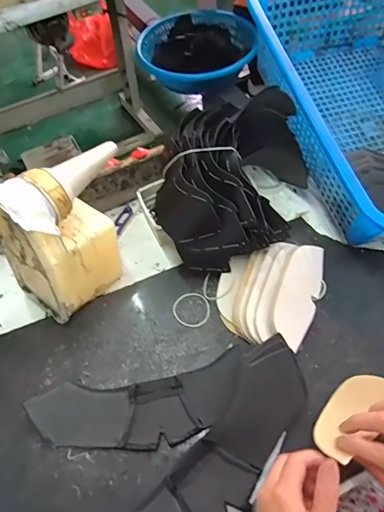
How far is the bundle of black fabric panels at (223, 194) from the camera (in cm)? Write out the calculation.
Endpoints: (227, 102), (227, 271)
True size ≈ 25.9 cm
Size in pixels = 271 − 102 = 169 px
Focal length ≈ 380 px
Depth = focal length × true size / size in pixels = 380 × 25.9 / 169 = 58.2 cm
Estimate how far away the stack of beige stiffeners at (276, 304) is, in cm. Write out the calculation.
Endpoints: (293, 244), (293, 352)
True size ≈ 15.2 cm
Size in pixels = 352 − 244 = 108 px
Depth = focal length × true size / size in pixels = 380 × 15.2 / 108 = 53.5 cm
